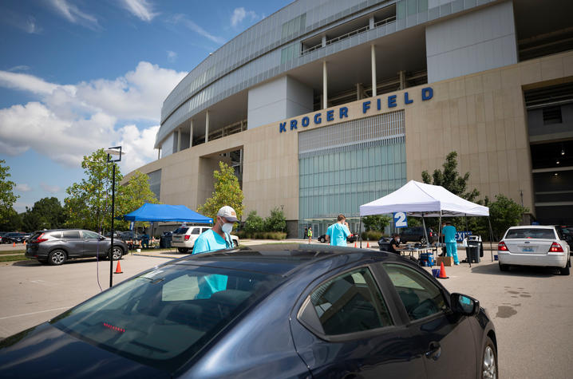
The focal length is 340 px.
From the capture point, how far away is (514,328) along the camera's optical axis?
18.3ft

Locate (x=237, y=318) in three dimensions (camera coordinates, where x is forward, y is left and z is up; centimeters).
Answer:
(152, 22, -57)

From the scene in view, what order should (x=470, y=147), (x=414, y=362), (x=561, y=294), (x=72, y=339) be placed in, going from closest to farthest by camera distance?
1. (x=72, y=339)
2. (x=414, y=362)
3. (x=561, y=294)
4. (x=470, y=147)

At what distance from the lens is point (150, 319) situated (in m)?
1.74

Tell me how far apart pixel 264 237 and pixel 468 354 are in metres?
41.1

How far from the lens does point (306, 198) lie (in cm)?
4344

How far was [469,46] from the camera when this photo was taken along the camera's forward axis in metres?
33.2

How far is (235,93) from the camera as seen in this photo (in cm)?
5112

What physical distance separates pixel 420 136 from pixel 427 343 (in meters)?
35.6

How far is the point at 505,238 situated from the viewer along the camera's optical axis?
11.5 m

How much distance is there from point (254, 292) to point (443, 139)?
3580 centimetres

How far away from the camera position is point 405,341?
6.75ft

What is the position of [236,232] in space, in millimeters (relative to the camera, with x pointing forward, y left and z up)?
(46500, 6800, -5875)

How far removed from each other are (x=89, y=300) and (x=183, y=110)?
66391mm

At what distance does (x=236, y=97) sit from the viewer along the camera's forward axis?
173ft

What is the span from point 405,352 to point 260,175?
46328mm

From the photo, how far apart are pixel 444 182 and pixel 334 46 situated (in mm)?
23591

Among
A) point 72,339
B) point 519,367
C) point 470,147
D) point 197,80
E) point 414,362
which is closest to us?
point 72,339

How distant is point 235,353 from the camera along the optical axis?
1.38 meters

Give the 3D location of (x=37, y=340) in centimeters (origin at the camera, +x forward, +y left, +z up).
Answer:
(170, 124, -75)

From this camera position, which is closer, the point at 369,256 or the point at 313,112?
the point at 369,256

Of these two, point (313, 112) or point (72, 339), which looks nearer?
point (72, 339)

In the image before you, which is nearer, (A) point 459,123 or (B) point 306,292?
(B) point 306,292
